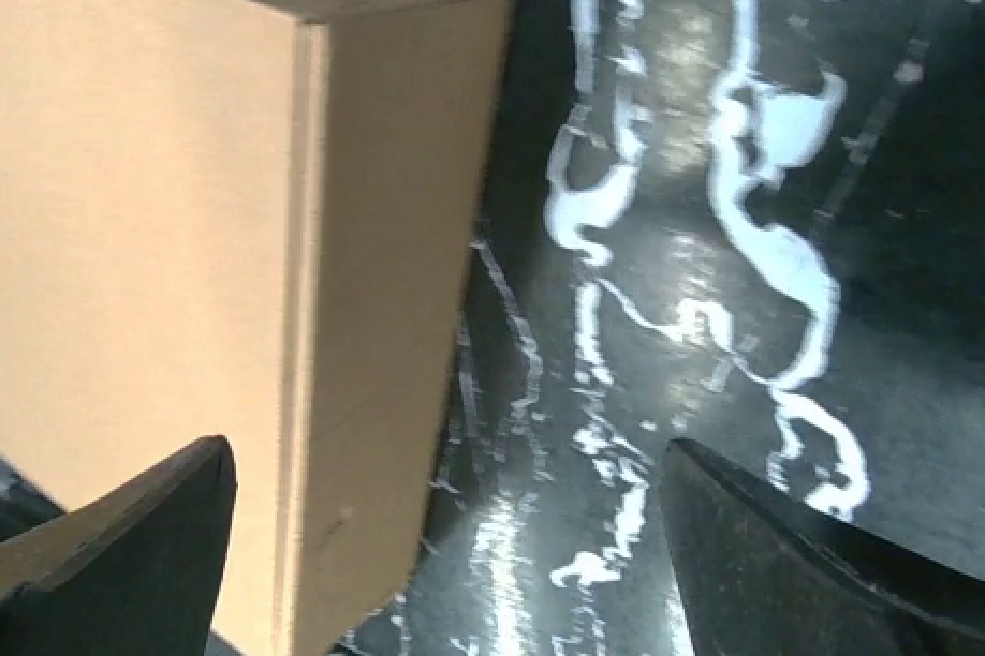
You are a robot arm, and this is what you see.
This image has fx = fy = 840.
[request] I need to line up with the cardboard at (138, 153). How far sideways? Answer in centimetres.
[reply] left 6.6
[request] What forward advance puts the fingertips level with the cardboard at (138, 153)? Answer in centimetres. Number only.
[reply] 6.7
